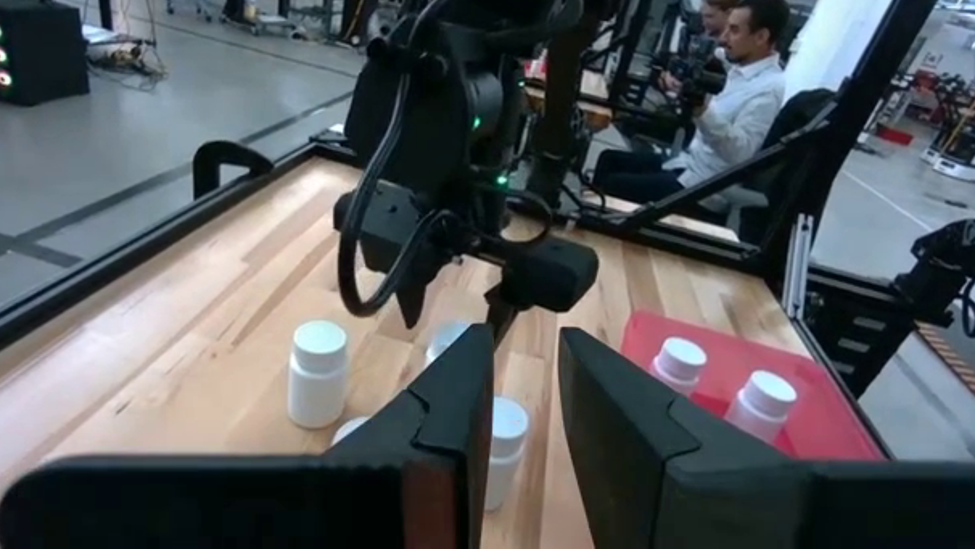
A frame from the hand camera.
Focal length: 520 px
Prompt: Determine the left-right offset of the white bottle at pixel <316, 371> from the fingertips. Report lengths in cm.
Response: Left: 12.5cm

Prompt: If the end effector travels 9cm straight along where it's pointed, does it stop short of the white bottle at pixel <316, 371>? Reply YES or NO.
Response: YES

